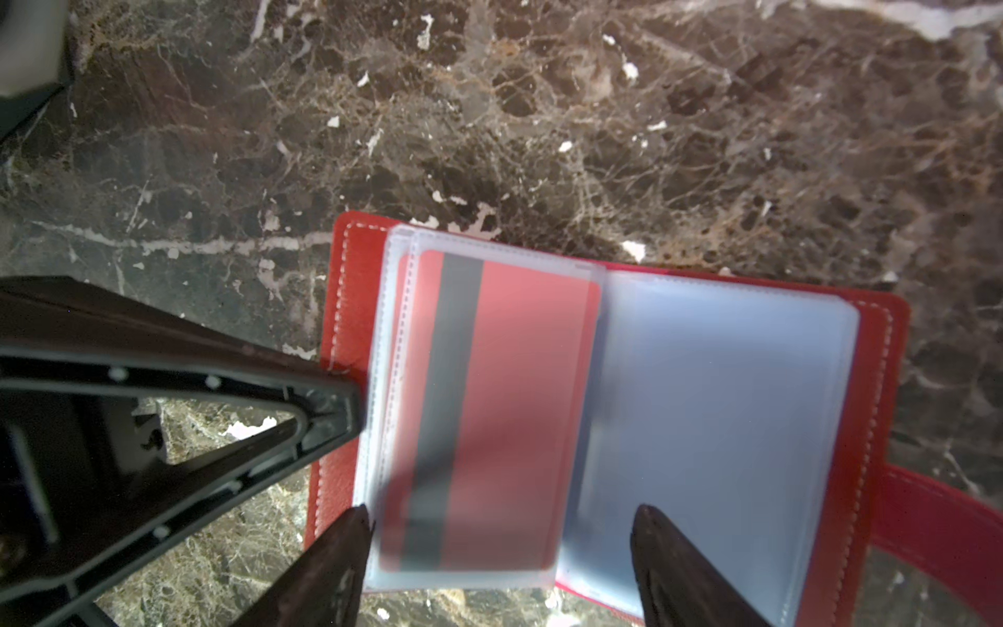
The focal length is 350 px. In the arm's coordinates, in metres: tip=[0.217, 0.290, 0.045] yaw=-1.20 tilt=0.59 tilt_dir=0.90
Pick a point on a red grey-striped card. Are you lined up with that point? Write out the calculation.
Red grey-striped card: pixel (521, 413)
Where the gripper would land: (502, 513)
Offset right in the picture ≈ 0.006 m
Offset up in the picture ≈ 0.027 m
Picture right, in the arm's axes = (cos(yaw), sin(yaw)) = (cos(-1.20), sin(-1.20)) = (0.362, -0.932)
Picture up, in the arm's axes = (-sin(yaw), cos(yaw)) = (0.932, 0.362)
Move = offset right × picture right + offset up × picture up = 0.006 × (0.362, -0.932) + 0.027 × (0.932, 0.362) = (0.027, 0.004) m
Target = tip + move = (0.217, 0.290) + (0.027, 0.004) = (0.244, 0.294) m
Distance to move = √(0.027² + 0.004²) = 0.027 m
Lined up (within 0.02 m)? 0.027 ≥ 0.02, so no
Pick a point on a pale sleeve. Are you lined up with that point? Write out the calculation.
Pale sleeve: pixel (716, 413)
Where the gripper would land: (502, 513)
Offset right in the picture ≈ 0.059 m
Offset up in the picture ≈ 0.027 m
Picture right, in the arm's axes = (cos(yaw), sin(yaw)) = (cos(-1.20), sin(-1.20)) = (0.362, -0.932)
Picture up, in the arm's axes = (-sin(yaw), cos(yaw)) = (0.932, 0.362)
Move = offset right × picture right + offset up × picture up = 0.059 × (0.362, -0.932) + 0.027 × (0.932, 0.362) = (0.047, -0.045) m
Target = tip + move = (0.217, 0.290) + (0.047, -0.045) = (0.264, 0.245) m
Distance to move = √(0.047² + (-0.045)²) = 0.065 m
Lined up (within 0.02 m)? 0.065 ≥ 0.02, so no
